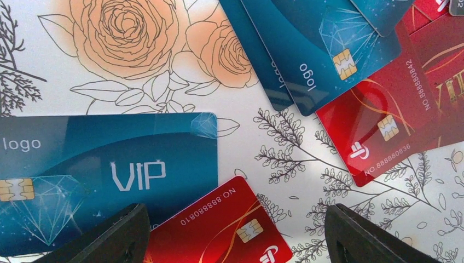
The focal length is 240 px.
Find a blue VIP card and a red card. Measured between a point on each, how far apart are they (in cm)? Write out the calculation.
Blue VIP card: at (328, 49), depth ≈ 9.7 cm
Red card: at (376, 120), depth ≈ 11.0 cm
Gap in the image plane ≈ 4.0 cm
Depth gap = 11.0 − 9.7 = 1.3 cm
Total distance = √(gap in the image plane² + depth gap²) = √(4.0² + 1.3²) = 4.2 cm
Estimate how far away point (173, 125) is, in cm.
9.4
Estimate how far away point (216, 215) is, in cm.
10.4
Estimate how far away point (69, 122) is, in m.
0.086
